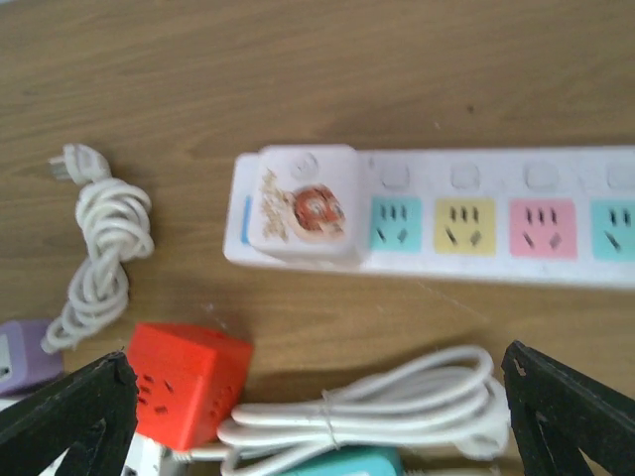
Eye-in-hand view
On the image's horizontal axis, does the long white power strip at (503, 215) fall left or right of the red cube plug?
Answer:
Right
Image-space vertical direction needed to move the red cube plug onto the long white power strip: up or down?
Answer:
Up
Does a 17 centimetres forward stroke of the gripper leave the fingertips short of the long white power strip?
Answer:
No
